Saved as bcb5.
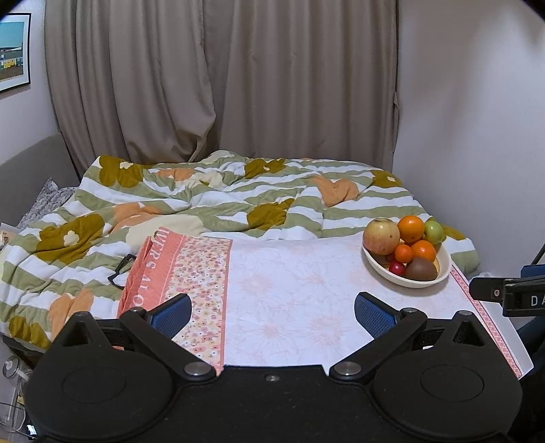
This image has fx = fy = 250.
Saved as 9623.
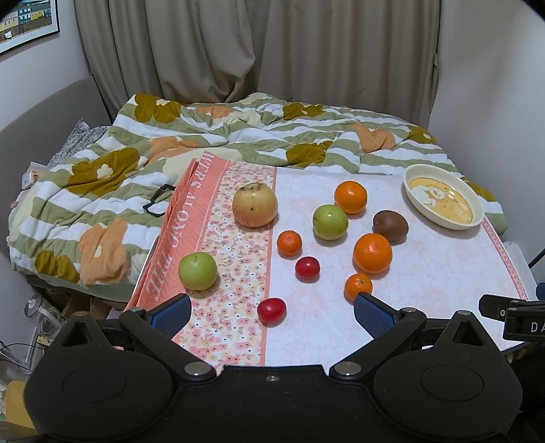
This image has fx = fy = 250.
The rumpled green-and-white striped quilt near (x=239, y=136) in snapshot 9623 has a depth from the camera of 995 mm.
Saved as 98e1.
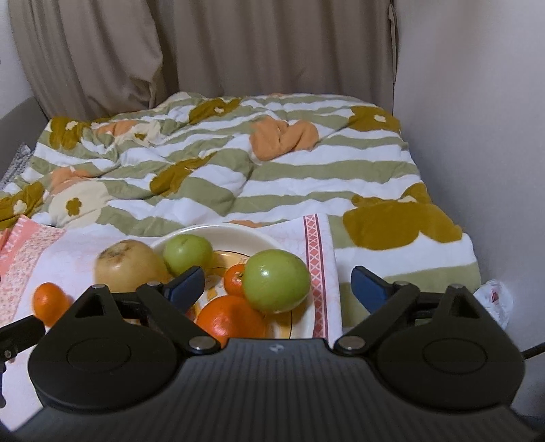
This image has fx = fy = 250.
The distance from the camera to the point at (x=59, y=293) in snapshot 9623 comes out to 850 mm.
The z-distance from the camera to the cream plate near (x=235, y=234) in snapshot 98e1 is 268 mm.
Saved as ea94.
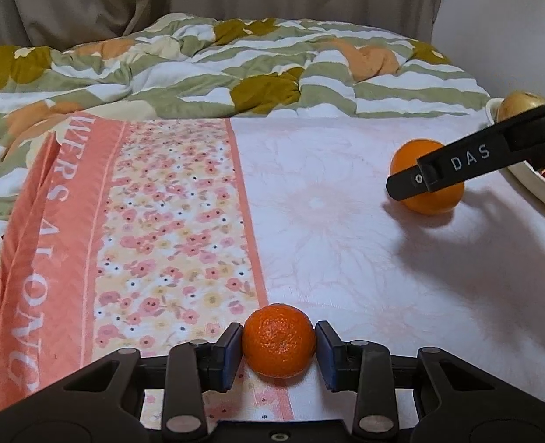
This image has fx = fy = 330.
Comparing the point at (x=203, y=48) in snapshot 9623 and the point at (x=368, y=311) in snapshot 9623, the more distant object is the point at (x=203, y=48) in snapshot 9623.
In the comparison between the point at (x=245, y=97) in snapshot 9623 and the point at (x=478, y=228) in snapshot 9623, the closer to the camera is the point at (x=478, y=228) in snapshot 9623.
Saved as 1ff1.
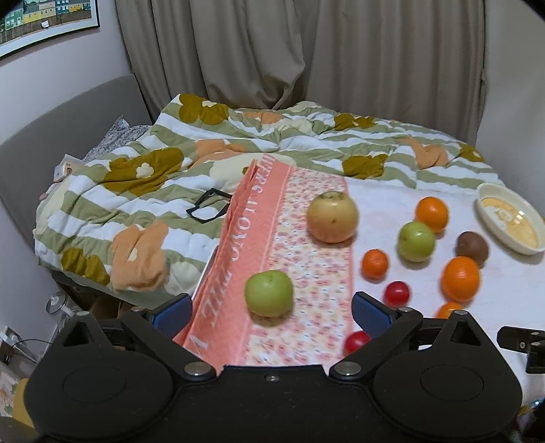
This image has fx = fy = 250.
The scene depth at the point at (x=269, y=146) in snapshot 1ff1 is 955 mm.
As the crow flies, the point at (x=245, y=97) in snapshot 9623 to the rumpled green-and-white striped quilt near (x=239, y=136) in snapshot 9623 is 555 mm.
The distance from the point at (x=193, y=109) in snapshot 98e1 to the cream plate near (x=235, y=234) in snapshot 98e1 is 929 mm.
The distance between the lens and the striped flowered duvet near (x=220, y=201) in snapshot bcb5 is 993 mm.
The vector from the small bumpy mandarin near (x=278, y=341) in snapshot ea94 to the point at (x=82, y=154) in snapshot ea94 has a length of 261 mm.
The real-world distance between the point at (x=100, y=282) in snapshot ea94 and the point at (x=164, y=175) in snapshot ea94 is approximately 100 mm.
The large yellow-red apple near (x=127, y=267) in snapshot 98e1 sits 176 mm from the camera.
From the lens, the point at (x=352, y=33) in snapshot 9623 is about 1028 mm away.
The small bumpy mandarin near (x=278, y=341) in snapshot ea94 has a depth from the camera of 134 mm.
